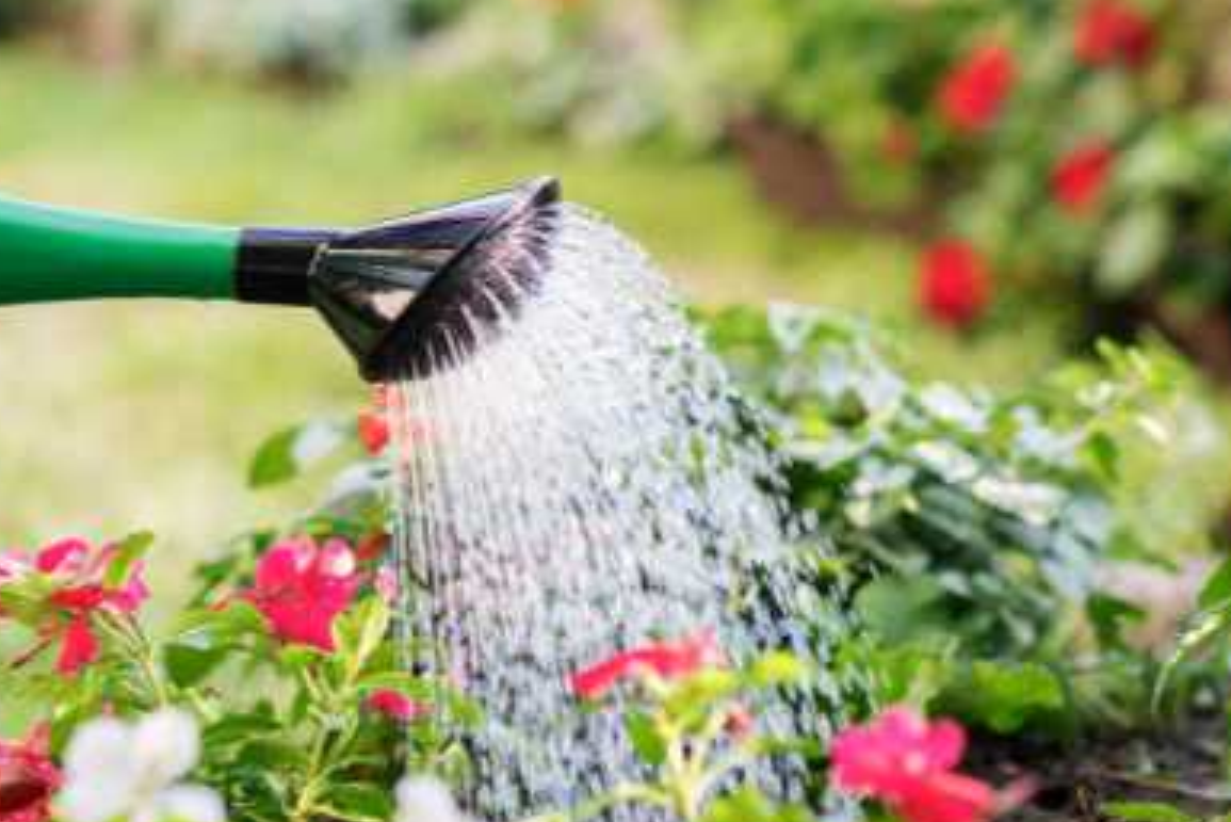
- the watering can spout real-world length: 0.11 m
